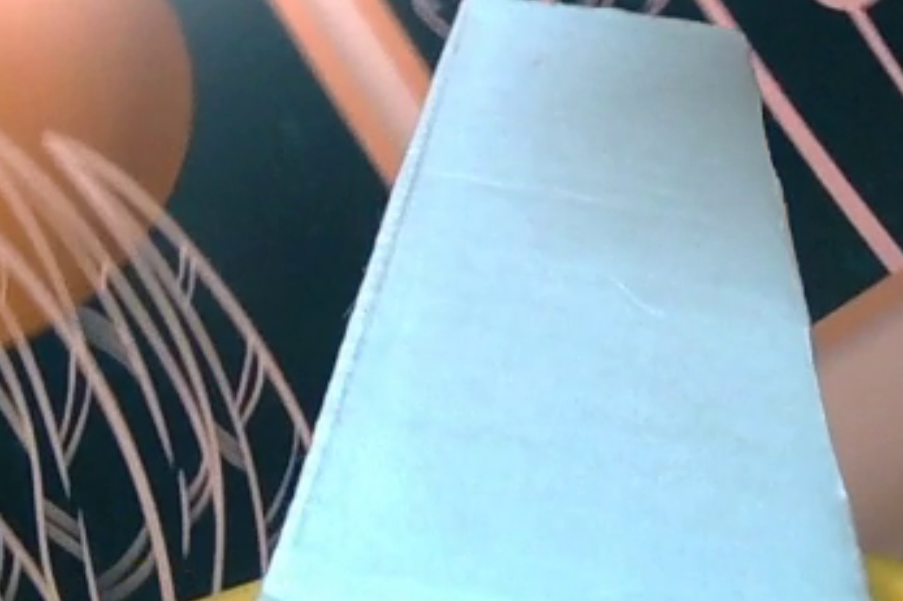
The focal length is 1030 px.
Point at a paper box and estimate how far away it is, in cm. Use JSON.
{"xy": [568, 576], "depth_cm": 6.8}
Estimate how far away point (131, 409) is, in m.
0.48
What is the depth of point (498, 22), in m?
0.14
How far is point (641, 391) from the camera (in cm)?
8.3
